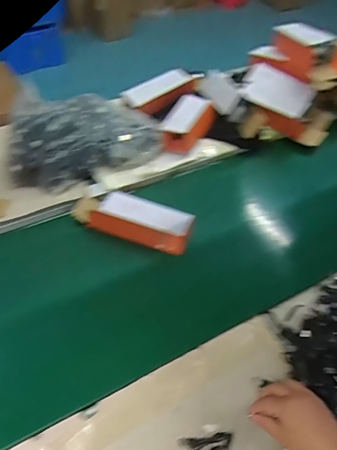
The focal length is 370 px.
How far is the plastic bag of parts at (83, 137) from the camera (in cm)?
84.8
